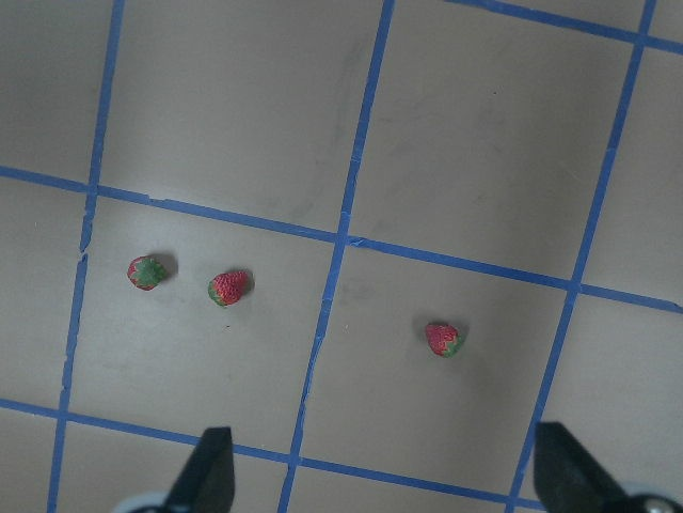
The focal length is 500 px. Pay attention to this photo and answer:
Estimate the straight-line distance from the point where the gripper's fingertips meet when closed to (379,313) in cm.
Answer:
33.8

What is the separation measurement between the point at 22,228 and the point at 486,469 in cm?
53.0

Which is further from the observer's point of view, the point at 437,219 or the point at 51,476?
the point at 51,476

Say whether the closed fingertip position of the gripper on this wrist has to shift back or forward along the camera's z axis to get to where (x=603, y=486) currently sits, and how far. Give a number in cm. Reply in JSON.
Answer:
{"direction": "back", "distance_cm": 4.9}

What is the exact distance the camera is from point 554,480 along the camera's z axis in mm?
132

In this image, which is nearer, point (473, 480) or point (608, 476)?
point (608, 476)

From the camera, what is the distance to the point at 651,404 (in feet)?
1.682

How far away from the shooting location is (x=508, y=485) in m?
0.527

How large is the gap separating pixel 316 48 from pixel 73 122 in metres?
0.239

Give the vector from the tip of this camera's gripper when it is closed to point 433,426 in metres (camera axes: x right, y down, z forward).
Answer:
(0.082, 0.118, 0.356)

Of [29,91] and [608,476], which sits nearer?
[608,476]

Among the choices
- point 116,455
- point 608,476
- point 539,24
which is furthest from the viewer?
point 116,455

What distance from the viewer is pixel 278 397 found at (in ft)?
1.675

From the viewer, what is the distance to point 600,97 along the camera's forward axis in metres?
0.464

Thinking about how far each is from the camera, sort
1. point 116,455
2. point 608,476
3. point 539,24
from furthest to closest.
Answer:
point 116,455 > point 539,24 > point 608,476

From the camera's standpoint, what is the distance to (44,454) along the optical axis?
0.520 metres

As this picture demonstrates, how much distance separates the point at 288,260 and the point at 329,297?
55 millimetres

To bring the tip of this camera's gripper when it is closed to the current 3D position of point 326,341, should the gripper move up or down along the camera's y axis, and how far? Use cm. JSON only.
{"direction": "down", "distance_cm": 2.7}

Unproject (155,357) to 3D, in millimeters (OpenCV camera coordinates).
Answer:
(-191, 101, 504)

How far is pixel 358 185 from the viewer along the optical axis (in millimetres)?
477

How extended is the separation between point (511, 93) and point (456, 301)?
205 mm

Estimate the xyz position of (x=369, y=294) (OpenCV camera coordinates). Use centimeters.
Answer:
(2.7, 3.6, 49.4)

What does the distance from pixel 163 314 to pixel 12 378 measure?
0.569 ft

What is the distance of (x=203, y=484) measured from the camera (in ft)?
0.381

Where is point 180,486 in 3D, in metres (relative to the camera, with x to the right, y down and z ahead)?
(-0.037, 0.052, 0.113)

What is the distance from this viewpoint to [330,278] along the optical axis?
0.491 meters

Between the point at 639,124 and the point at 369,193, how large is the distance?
264 mm
